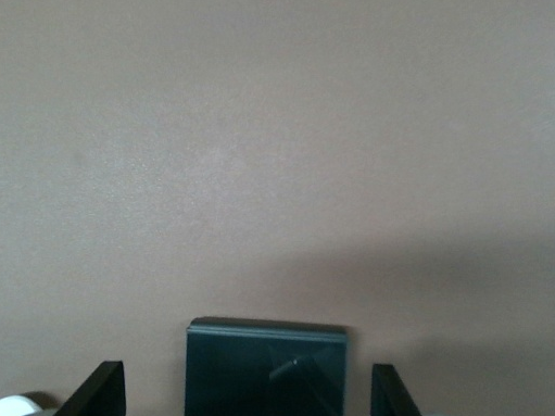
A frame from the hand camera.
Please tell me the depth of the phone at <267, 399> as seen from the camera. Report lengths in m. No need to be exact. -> 0.19 meters.
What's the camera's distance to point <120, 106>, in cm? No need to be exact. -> 21 centimeters.
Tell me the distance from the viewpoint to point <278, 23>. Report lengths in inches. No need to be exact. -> 8 inches.
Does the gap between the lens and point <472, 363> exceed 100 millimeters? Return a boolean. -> True
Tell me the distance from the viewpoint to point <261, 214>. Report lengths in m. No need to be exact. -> 0.20 meters.
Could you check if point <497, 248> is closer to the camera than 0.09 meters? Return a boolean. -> False
